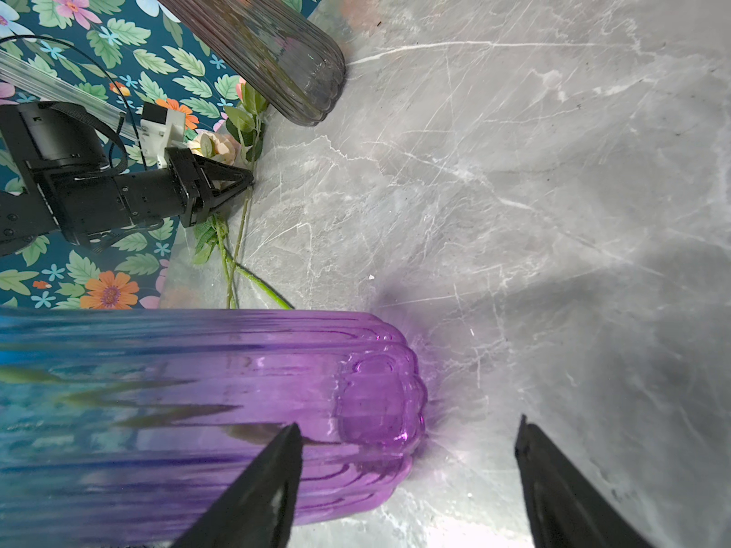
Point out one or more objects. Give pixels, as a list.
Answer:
- blue-purple vase (232, 380)

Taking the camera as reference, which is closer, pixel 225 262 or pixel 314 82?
pixel 314 82

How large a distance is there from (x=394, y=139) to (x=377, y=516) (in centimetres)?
26.5

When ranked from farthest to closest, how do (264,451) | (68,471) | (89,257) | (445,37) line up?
(89,257) → (445,37) → (68,471) → (264,451)

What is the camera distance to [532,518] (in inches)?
3.34

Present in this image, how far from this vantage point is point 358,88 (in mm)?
341

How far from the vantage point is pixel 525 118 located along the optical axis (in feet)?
0.60

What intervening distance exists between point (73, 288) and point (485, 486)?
87.4cm

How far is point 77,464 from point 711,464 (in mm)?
219

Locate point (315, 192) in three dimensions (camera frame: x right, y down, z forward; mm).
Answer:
(-53, -86, 352)

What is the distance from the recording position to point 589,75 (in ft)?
0.52

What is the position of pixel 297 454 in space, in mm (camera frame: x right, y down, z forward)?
(-20, 50, 96)

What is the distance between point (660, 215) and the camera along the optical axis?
122mm

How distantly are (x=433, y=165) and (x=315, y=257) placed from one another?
148mm

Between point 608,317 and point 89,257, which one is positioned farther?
point 89,257

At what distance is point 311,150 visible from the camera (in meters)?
0.39

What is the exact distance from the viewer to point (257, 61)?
0.33 m

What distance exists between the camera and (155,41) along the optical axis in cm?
61.9
